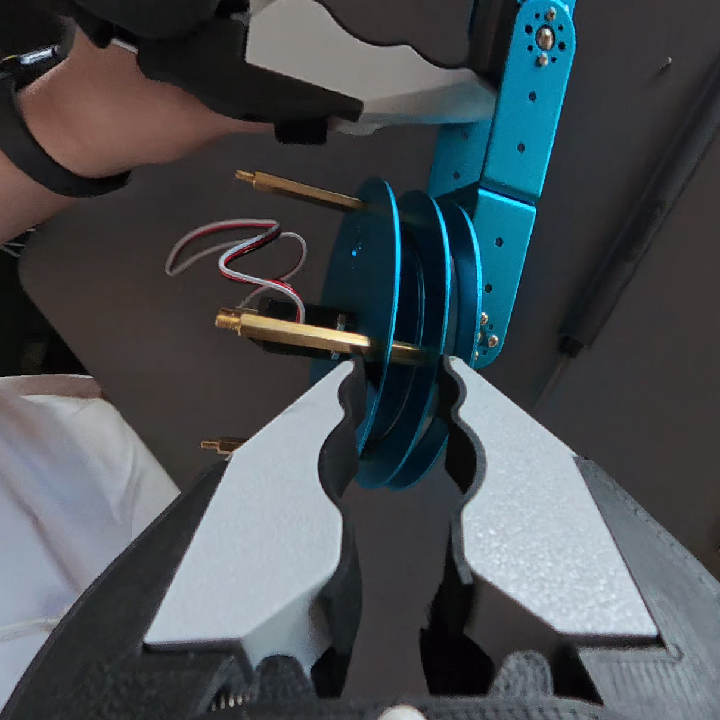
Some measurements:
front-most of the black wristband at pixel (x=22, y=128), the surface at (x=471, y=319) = the surface at (x=471, y=319)
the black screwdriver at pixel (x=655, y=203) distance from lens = 0.214 m
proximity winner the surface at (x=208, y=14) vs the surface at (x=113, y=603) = the surface at (x=113, y=603)
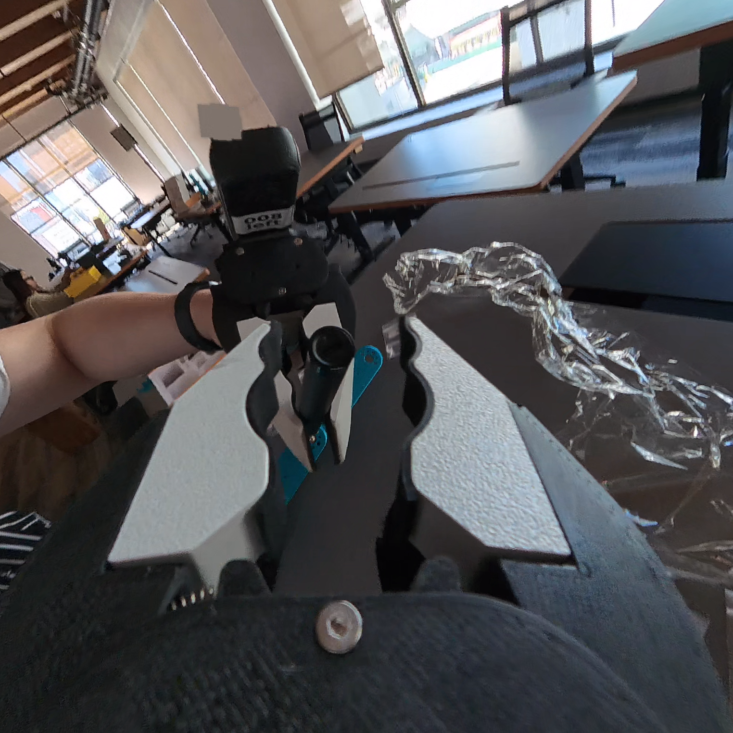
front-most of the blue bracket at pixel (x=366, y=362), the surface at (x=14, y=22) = the blue bracket at pixel (x=366, y=362)
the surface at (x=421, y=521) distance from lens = 0.072 m
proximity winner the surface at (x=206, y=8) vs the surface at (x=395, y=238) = the surface at (x=395, y=238)
